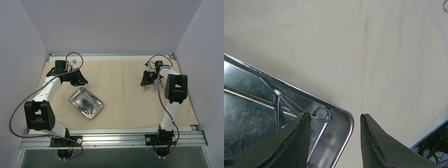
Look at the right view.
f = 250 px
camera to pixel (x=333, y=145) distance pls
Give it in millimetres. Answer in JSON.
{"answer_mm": 350}

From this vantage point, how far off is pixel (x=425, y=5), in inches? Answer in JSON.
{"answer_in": 17.4}

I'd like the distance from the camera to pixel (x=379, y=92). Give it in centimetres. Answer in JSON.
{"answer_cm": 42.5}

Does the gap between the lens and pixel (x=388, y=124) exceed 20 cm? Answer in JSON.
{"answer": true}

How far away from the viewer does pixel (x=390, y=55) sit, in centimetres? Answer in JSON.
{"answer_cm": 41.5}

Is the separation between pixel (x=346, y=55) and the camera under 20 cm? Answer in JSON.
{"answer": false}

